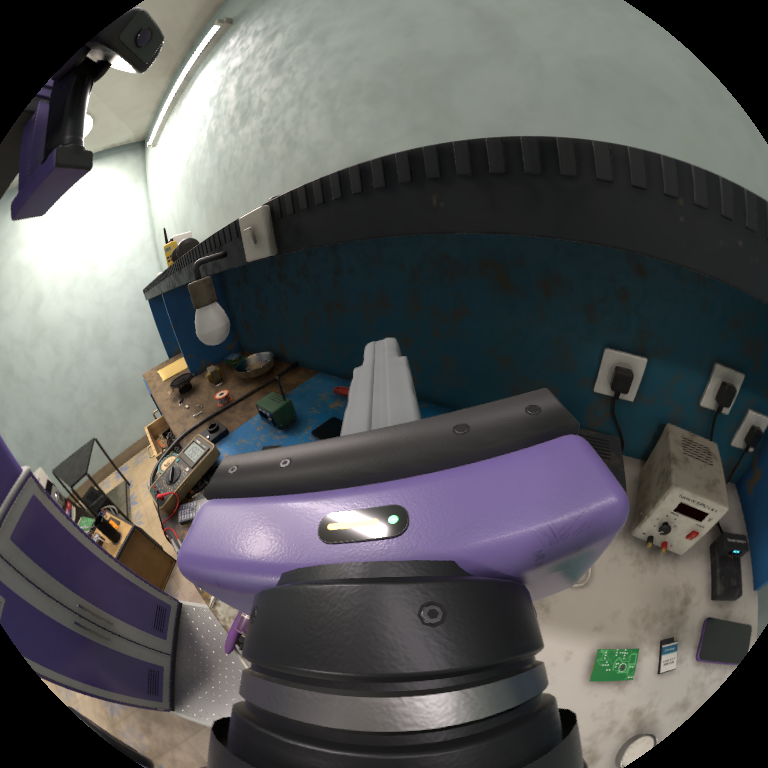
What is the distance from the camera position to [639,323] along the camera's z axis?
285 millimetres

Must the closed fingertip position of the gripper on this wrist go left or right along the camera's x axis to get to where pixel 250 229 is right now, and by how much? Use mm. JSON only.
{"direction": "left", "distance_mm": 150}

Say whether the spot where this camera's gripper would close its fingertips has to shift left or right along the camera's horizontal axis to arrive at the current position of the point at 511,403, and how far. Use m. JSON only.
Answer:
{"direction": "right", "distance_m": 0.035}

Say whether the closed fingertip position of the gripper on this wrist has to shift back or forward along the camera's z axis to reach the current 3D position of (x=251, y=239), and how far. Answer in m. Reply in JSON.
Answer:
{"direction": "forward", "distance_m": 0.070}

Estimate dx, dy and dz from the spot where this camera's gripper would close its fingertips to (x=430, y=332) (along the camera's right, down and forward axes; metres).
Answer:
(0.093, -0.084, 0.352)

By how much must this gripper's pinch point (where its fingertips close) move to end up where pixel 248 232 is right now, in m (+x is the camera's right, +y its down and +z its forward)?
(-0.153, -0.152, 0.064)

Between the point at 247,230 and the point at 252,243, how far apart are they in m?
0.017

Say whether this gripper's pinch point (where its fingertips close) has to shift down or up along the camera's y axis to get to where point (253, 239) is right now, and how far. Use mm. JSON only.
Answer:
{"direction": "up", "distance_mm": 145}

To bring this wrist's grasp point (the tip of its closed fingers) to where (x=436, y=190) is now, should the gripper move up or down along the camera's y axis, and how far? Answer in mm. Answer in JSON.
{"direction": "up", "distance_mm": 110}

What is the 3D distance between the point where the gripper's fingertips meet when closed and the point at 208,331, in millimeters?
289

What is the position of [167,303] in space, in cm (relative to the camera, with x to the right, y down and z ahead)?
(-82.7, -30.7, 78.0)

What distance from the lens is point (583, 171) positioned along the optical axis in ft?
0.296

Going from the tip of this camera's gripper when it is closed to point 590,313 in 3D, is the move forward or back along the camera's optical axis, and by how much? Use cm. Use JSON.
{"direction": "forward", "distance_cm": 15.0}

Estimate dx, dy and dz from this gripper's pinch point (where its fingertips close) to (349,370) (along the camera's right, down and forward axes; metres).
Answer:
(-0.095, -0.018, 0.559)

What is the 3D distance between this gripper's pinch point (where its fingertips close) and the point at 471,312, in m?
0.339

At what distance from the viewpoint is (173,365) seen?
3.684 ft

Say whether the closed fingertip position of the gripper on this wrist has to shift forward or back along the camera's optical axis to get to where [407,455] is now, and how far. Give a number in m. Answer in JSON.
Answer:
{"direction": "back", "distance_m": 0.120}

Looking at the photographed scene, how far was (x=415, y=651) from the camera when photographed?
0.073 feet
